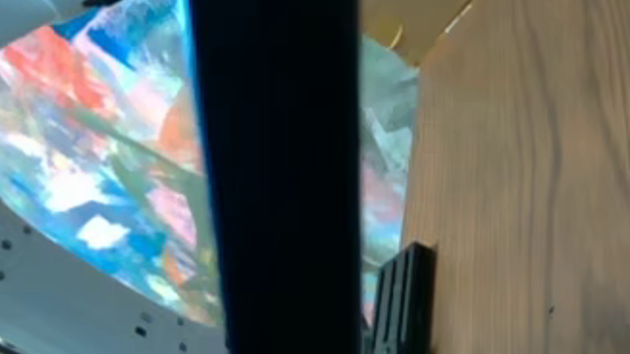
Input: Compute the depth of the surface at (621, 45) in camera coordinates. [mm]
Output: 467 millimetres.
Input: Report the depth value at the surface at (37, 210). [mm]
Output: 1341 millimetres.
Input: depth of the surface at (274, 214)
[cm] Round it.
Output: 5 centimetres.
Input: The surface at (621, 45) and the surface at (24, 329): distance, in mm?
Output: 444 millimetres.
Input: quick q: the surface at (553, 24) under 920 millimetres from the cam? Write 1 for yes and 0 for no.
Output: 1
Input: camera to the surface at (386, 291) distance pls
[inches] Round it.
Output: 23 inches.
